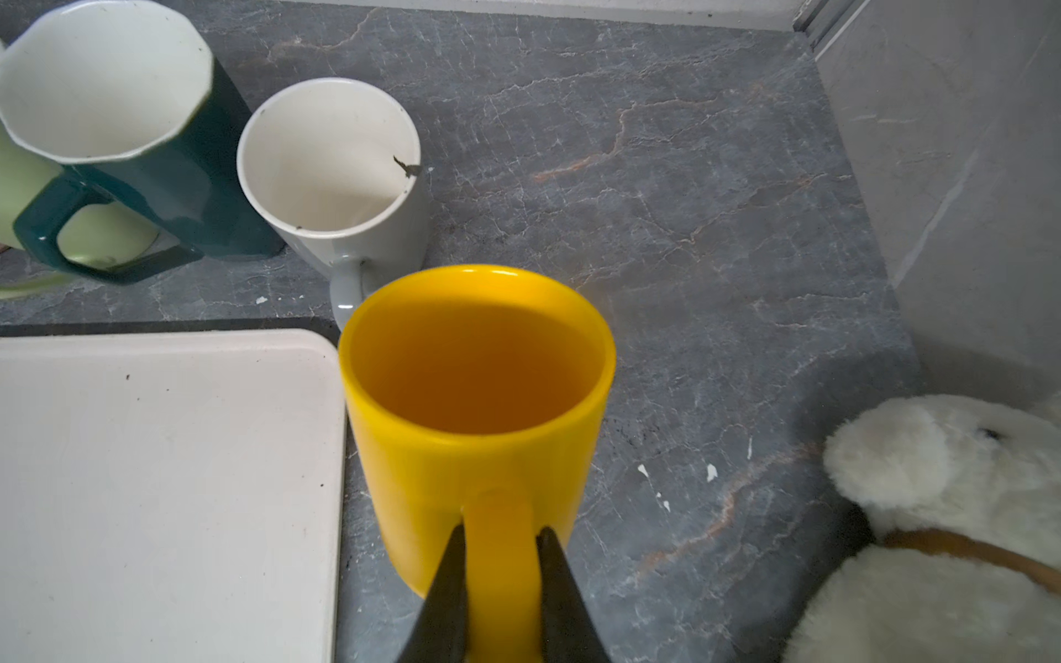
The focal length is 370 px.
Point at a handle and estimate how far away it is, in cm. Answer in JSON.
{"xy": [499, 516], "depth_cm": 7.0}
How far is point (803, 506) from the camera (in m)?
0.254
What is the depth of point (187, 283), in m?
0.252
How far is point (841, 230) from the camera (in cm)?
32.0
